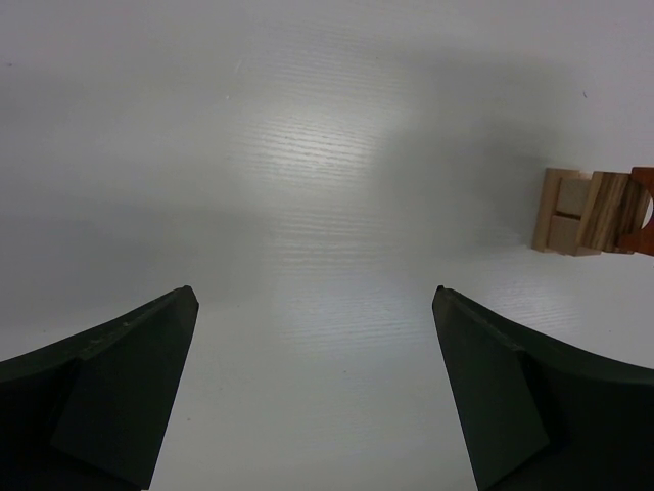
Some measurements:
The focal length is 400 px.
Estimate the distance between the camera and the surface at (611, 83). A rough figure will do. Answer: 35 centimetres
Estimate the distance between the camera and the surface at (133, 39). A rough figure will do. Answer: 23 centimetres
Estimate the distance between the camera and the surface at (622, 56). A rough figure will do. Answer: 35 centimetres
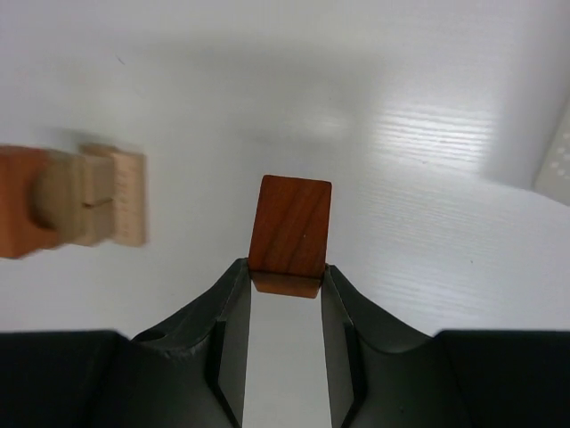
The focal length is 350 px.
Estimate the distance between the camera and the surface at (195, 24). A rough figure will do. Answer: 24 centimetres
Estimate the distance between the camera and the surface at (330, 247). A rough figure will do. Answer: 27 centimetres
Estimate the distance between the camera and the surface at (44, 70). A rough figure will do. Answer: 27 centimetres
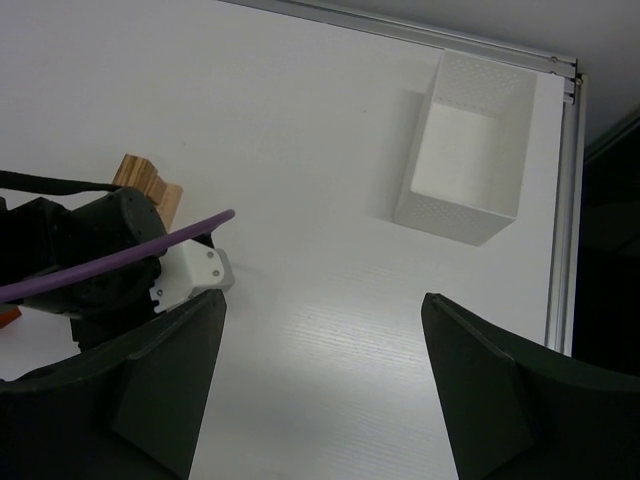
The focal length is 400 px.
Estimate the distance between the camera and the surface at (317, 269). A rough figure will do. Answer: 50 centimetres
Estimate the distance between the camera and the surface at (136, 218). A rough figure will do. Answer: 27 centimetres
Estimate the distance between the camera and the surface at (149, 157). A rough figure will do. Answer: 54 centimetres
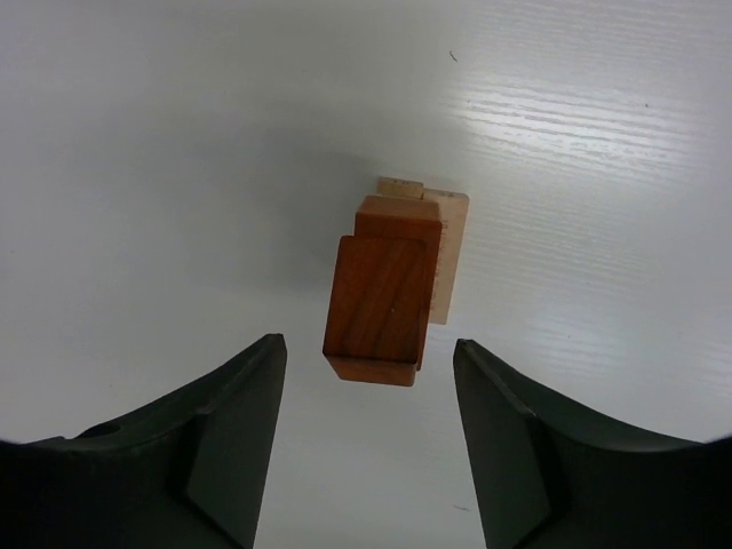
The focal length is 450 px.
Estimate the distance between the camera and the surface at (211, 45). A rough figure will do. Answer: 23 centimetres
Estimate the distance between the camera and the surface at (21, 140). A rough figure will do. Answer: 26 centimetres
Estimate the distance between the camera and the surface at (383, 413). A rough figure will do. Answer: 31 centimetres
